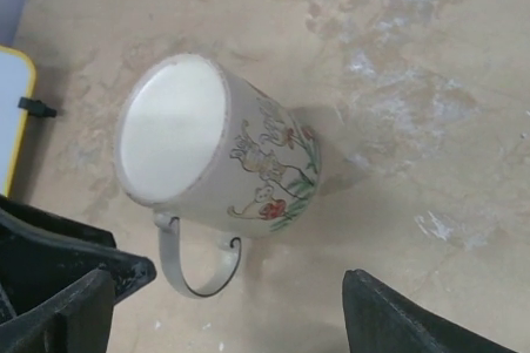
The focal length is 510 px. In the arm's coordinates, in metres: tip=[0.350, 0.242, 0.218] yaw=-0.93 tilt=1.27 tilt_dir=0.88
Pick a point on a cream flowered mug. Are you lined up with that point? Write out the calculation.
Cream flowered mug: pixel (217, 155)
Where the gripper would land, going straight down: (438, 328)
Offset right in the picture ≈ -0.077 m
Offset up in the picture ≈ 0.092 m
Picture right, in the arm's axes = (cos(yaw), sin(yaw)) = (cos(-0.93), sin(-0.93)) = (0.598, -0.802)
Picture up, in the arm's axes = (-sin(yaw), cos(yaw)) = (0.802, 0.598)
Move = offset right · picture right + offset up · picture up = -0.077 · (0.598, -0.802) + 0.092 · (0.802, 0.598) = (0.028, 0.117) m
New position = tip + move = (0.350, 0.242) + (0.028, 0.117) = (0.378, 0.359) m
Length of the move = √(0.028² + 0.117²) = 0.120 m
Lined up (within 0.02 m)? 0.120 ≥ 0.02, so no
